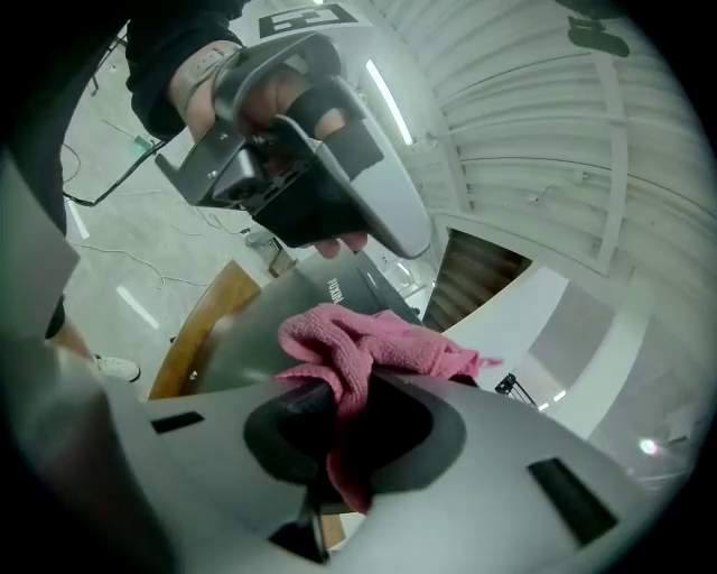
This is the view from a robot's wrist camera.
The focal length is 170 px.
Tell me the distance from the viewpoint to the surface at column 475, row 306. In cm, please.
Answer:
219.3cm.
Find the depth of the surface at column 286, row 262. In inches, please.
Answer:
122.3in.
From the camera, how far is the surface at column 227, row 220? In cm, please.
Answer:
205.1cm.
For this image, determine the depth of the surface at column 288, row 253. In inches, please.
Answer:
137.3in.
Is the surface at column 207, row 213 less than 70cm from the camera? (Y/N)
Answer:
N.
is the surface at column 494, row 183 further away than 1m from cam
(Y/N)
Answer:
Y.
